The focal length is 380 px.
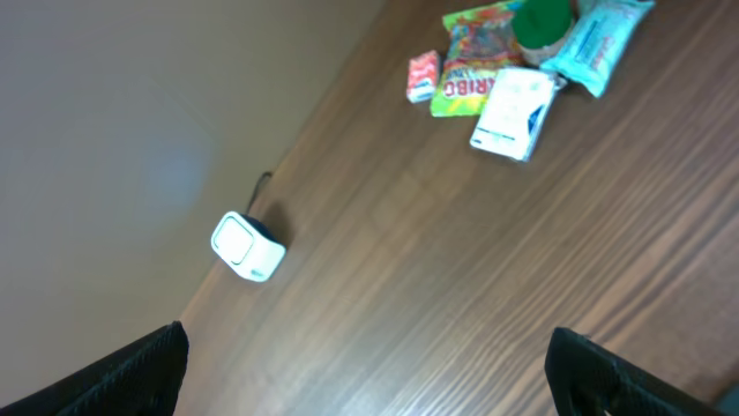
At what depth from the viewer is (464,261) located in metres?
0.521

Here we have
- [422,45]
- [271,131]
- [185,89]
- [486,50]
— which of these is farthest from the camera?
[271,131]

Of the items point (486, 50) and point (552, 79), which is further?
point (486, 50)

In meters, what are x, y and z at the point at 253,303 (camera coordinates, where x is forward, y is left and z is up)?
(0.754, 0.227, -0.195)

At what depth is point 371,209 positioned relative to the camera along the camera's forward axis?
0.642m

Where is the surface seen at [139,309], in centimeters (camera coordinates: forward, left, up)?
(82.4, 50.3, -22.7)

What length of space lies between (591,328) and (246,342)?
598 mm

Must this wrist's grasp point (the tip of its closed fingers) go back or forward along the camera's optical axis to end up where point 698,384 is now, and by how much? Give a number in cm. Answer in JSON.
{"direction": "forward", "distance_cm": 26.0}

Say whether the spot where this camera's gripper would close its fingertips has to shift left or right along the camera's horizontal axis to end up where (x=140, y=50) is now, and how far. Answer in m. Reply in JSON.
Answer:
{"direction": "left", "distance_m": 0.340}

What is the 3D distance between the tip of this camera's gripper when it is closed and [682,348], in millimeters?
429

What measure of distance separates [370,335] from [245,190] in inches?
16.82

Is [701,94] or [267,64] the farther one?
[267,64]

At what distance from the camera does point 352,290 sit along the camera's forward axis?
2.028 feet

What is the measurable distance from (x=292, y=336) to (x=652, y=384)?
661 millimetres

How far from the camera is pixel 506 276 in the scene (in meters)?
0.484

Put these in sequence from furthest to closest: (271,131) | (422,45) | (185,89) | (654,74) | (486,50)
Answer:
(271,131)
(422,45)
(185,89)
(486,50)
(654,74)

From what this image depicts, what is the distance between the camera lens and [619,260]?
1.368 ft

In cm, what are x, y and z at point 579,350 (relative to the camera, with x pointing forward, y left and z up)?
(8.1, -4.6, -3.1)

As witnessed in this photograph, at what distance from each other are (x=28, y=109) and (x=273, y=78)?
36.8 cm

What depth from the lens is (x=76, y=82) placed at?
0.535m

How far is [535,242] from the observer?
1.556 ft

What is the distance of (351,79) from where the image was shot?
76.1cm

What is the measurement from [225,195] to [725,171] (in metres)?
0.786

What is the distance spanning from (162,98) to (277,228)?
1.026ft

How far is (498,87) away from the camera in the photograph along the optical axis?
526 millimetres

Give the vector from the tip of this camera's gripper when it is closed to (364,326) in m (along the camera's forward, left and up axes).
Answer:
(0.493, 0.003, -0.153)

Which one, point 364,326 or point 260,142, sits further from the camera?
point 260,142
